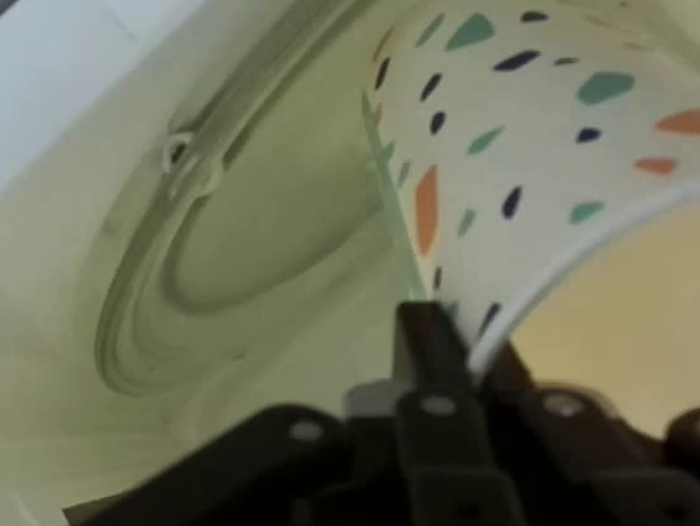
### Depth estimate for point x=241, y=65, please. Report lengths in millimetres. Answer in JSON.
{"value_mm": 218}

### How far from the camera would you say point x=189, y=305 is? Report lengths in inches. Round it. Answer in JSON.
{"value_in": 13}

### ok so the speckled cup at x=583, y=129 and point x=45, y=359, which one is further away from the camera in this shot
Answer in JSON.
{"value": "point x=45, y=359"}

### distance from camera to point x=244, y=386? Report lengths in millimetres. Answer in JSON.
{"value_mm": 487}

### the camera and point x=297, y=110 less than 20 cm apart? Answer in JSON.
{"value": false}

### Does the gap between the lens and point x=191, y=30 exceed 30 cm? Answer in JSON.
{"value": false}

